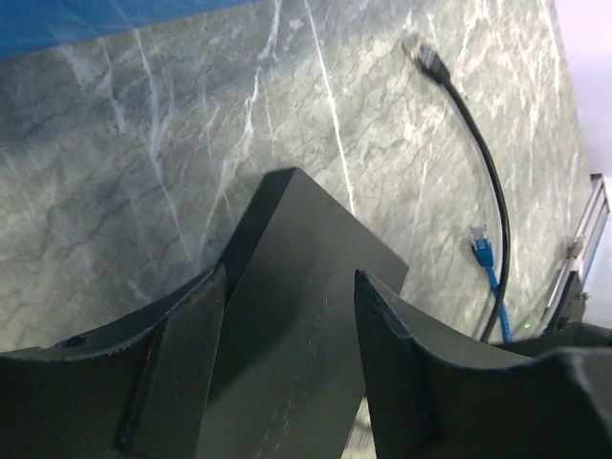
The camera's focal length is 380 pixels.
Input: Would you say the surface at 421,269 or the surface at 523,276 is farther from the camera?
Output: the surface at 523,276
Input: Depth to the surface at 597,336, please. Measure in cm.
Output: ~14.1 centimetres
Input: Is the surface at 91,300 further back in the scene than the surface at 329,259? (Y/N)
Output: N
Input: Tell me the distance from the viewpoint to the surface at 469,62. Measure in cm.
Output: ~31.2 centimetres
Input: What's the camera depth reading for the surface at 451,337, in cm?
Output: ~8.2 centimetres
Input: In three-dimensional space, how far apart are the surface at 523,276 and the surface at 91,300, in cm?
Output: ~39.8 centimetres
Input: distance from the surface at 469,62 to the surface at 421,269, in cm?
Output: ~18.2 centimetres
